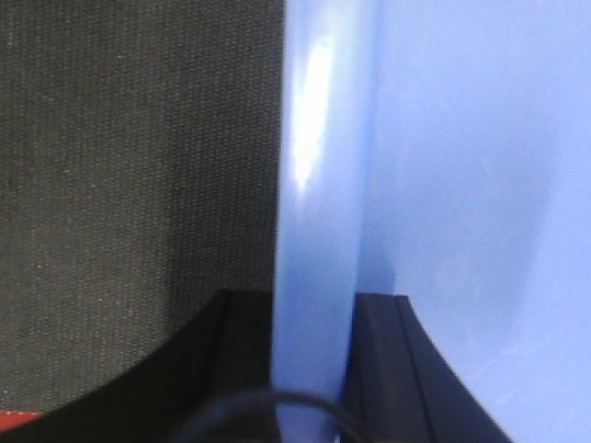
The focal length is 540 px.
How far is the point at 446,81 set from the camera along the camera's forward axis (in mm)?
129

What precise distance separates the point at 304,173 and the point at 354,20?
0.084 ft

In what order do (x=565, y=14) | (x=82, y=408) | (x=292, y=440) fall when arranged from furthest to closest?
(x=565, y=14) > (x=292, y=440) > (x=82, y=408)

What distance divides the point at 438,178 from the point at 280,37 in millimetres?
52

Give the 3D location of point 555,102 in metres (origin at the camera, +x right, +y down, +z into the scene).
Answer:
(0.063, -0.029, 0.131)

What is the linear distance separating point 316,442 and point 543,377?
8.8cm

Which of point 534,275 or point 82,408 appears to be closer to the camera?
point 82,408

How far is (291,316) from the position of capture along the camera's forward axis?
0.09m

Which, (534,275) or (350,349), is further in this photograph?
(534,275)

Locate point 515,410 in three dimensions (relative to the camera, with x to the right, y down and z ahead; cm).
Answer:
(6.2, 5.3, 15.3)

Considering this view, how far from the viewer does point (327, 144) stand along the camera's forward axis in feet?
0.28

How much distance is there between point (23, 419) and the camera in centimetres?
19.2

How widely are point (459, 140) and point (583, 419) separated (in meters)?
0.09

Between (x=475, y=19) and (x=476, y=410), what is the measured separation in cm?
8.3

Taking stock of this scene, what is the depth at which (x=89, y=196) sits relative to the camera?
188mm

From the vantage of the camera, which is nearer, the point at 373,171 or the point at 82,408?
the point at 82,408

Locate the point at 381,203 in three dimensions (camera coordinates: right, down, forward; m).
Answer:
(0.021, -0.005, 0.136)

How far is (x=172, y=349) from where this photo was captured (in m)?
0.09

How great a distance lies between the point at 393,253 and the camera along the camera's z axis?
5.51 inches

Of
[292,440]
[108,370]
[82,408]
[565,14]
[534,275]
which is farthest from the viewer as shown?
[108,370]

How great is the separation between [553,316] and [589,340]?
0.043ft

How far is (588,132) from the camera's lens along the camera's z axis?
5.18 inches

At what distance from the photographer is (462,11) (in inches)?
4.59
